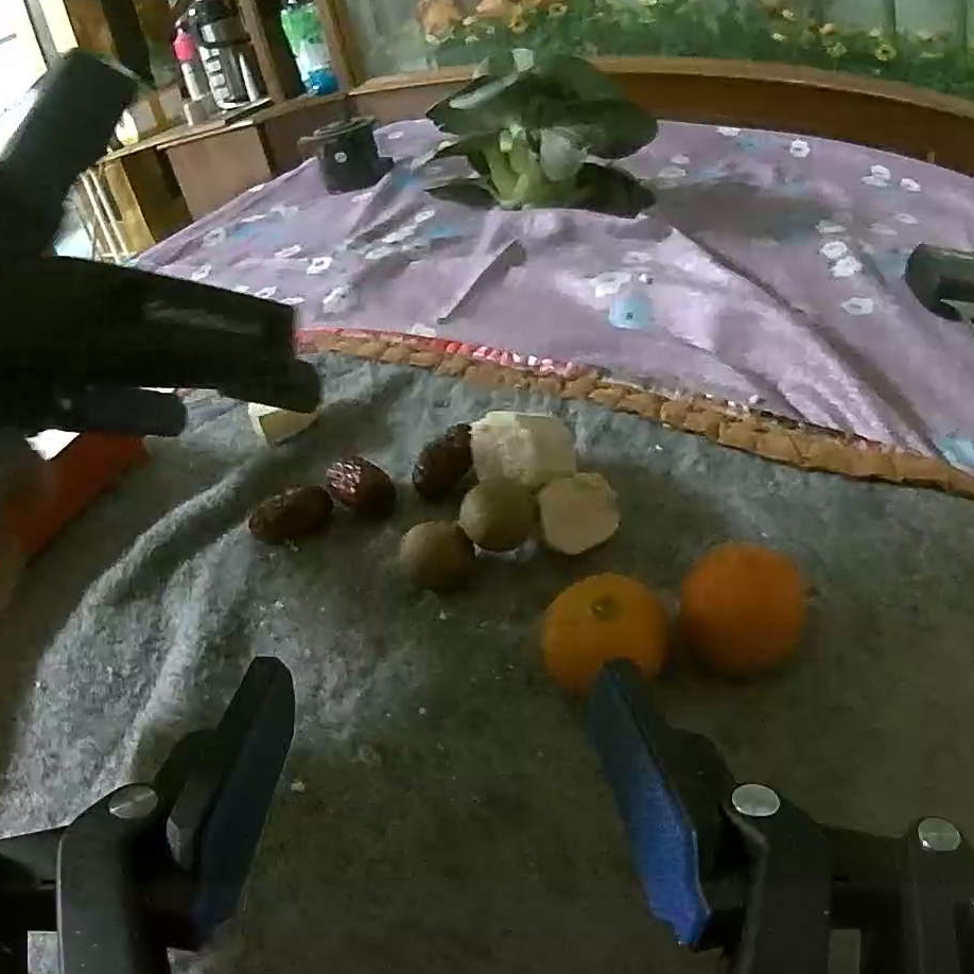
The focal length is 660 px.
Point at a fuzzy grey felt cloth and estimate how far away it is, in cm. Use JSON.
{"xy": [440, 949], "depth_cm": 12.7}
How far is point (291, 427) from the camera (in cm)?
26.5
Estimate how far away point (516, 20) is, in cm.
109.9
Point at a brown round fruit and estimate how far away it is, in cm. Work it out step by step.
Pixel: (435, 556)
Opposite edges: (403, 570), (469, 541)
Span in pixels = sqrt((469 - 403)^2 + (570 - 541)^2) = 72 px
True span: about 2.2 cm
Depth = focal length * true span / span in pixels = 660 * 2.2 / 72 = 20.2 cm
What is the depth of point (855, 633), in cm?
15.8
